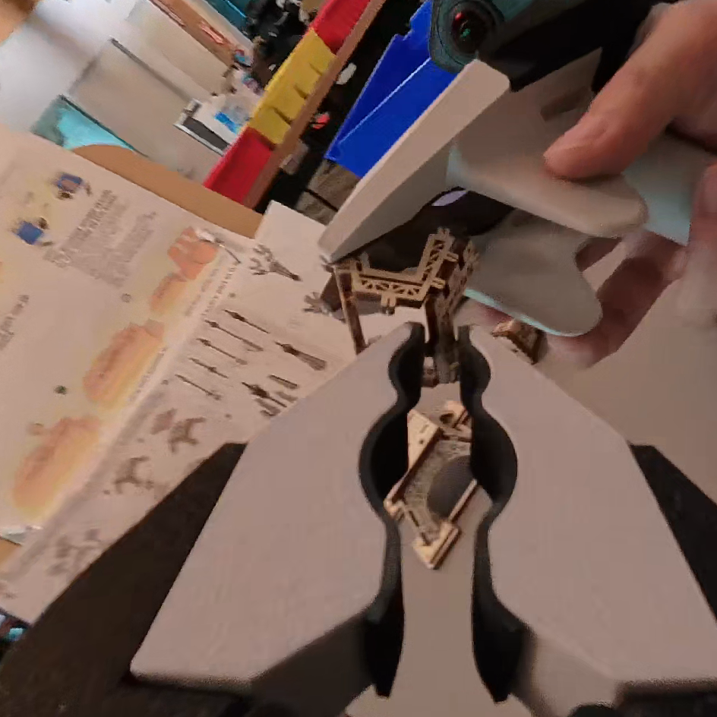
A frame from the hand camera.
- 10 inches — is the wooden model at x=439, y=359 closer than that to the camera?
- yes
- Estimate how far from the lens the surface at x=695, y=77 is. No need to be exact.
- 6 inches
- Depth comparison between the surface at x=646, y=24 and the surface at x=492, y=652: which is farther?
- the surface at x=646, y=24
- what is distance of the surface at x=450, y=138 to the camera
No need to be exact.
- 6 inches
- The surface at x=412, y=646 vs the surface at x=450, y=329, which is nearer the lens?
- the surface at x=450, y=329
- What's the camera depth reading for the surface at x=665, y=161? No need to be exact.
- 7 inches
